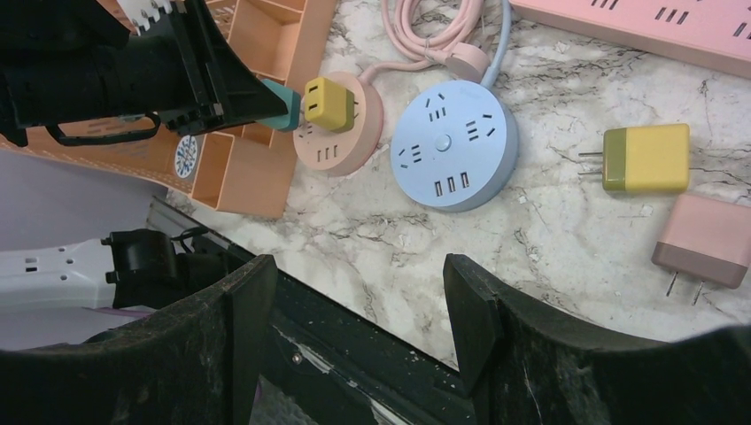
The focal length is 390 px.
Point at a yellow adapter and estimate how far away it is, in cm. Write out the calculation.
Pixel: (645, 150)
Edges: (634, 127), (634, 191)
Apparent size = 191 - 127 = 64 px
True size ≈ 4.0 cm
Depth = focal length × true size / apparent size = 390 × 4.0 / 64 = 24.4 cm
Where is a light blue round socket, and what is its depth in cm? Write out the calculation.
Pixel: (454, 142)
Edges: (407, 195), (499, 102)
Apparent size = √((499 - 407)² + (195 - 102)²) = 131 px
True size ≈ 10.5 cm
Depth = focal length × true size / apparent size = 390 × 10.5 / 131 = 31.3 cm
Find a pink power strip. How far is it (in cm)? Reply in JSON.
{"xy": [694, 31], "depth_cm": 22.5}
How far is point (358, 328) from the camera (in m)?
0.39
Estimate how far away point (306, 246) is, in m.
0.45
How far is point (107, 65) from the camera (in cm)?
25.8
